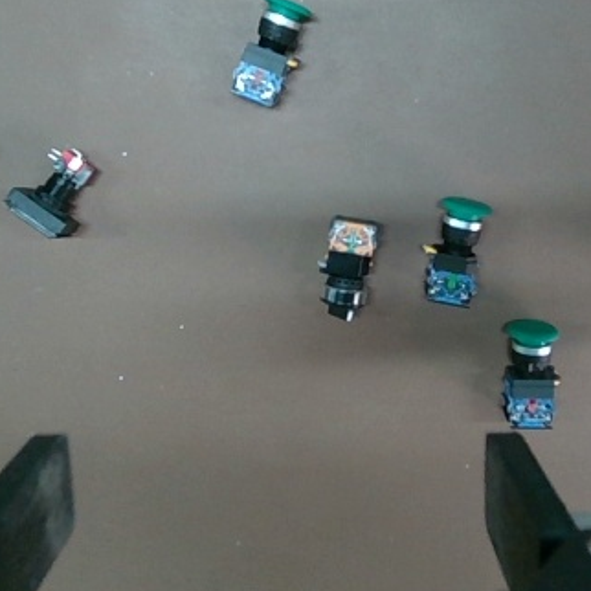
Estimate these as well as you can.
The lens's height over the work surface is 55cm.
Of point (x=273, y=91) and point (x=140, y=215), point (x=140, y=215) is lower.
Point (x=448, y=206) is 2cm above the work surface.
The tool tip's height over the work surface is 40cm.
